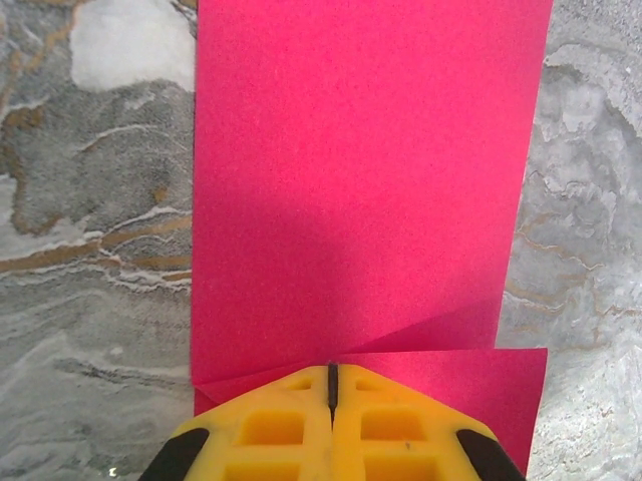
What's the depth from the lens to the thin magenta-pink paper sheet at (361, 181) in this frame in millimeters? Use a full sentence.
In camera coordinates, the thin magenta-pink paper sheet at (361, 181) has a depth of 89 mm.
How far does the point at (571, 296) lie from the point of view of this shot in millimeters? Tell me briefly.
The point at (571, 296) is at a depth of 149 mm.
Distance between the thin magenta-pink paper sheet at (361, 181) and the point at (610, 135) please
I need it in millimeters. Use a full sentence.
The estimated distance from the point at (610, 135) to the thin magenta-pink paper sheet at (361, 181) is 112 mm.
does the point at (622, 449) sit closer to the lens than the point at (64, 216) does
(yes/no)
No.
